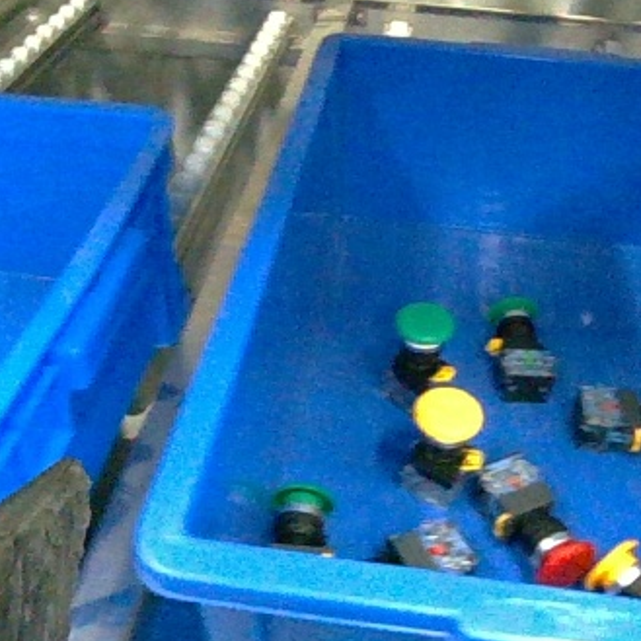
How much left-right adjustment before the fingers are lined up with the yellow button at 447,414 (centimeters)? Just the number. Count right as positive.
6.2
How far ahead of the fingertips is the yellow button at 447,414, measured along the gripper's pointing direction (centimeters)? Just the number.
30.9
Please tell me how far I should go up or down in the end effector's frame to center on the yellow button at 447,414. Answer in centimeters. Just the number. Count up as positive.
-22.0
